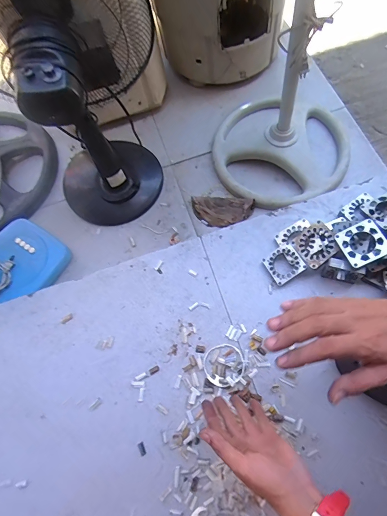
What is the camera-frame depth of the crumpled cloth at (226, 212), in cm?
94.5
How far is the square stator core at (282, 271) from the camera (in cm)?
66.1
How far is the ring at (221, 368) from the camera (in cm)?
60.9
